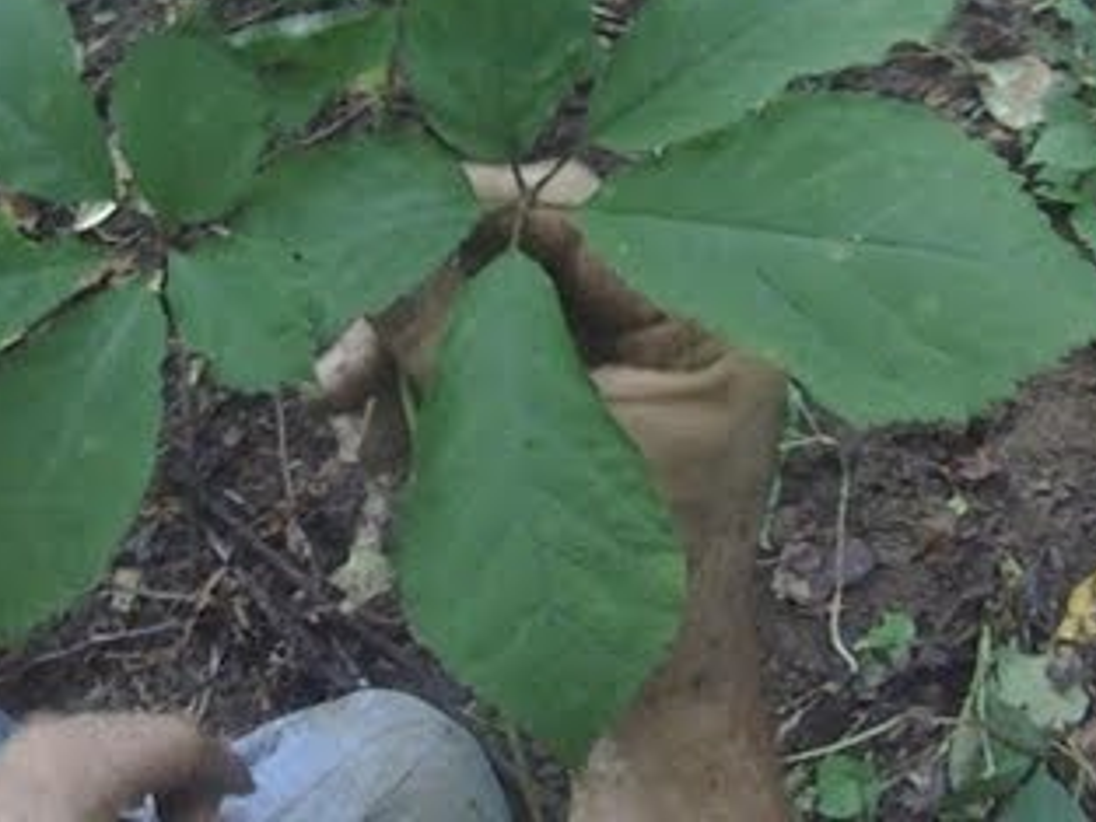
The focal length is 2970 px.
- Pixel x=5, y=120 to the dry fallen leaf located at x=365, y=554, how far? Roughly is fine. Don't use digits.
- Forty-six centimetres
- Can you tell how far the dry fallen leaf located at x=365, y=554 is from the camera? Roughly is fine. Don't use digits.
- One hundred forty-one centimetres
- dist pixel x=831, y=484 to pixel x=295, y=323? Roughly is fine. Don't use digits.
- Forty-five centimetres
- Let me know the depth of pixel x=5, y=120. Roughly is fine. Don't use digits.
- One hundred centimetres
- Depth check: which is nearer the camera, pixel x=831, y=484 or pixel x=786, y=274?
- Pixel x=786, y=274
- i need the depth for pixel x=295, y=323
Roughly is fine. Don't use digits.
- Ninety-seven centimetres
